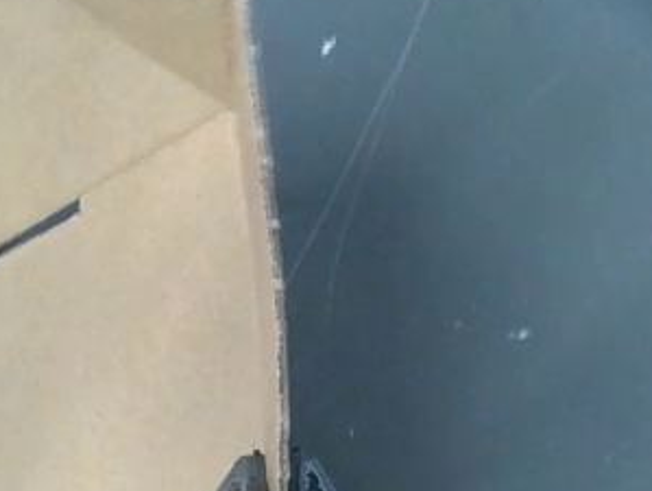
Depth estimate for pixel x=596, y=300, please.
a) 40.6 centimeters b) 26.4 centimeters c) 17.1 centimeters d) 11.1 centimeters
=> b
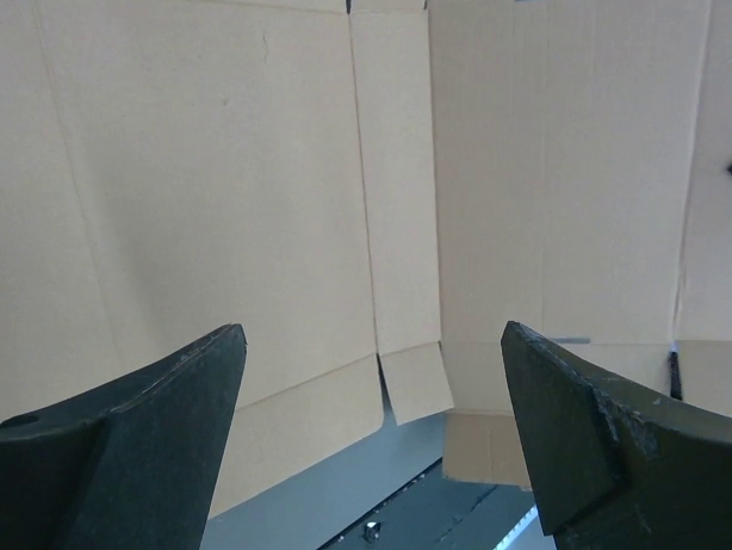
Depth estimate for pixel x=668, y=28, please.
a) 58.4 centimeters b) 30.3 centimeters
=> b
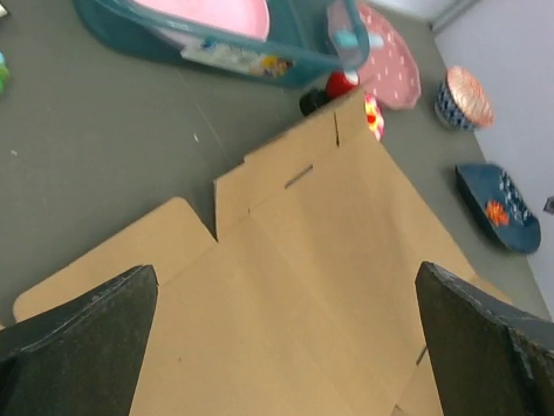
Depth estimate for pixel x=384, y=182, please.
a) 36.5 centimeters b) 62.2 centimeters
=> b
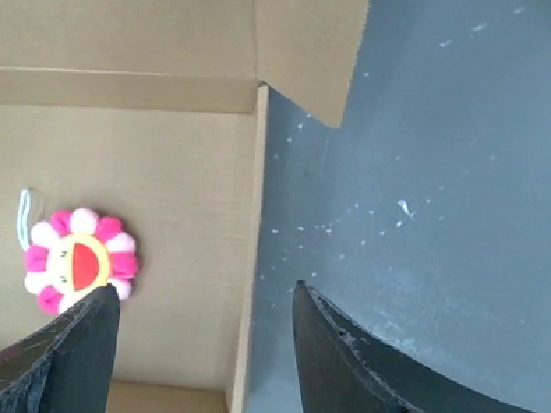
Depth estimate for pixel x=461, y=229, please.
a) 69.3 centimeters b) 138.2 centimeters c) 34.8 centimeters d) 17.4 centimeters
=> c
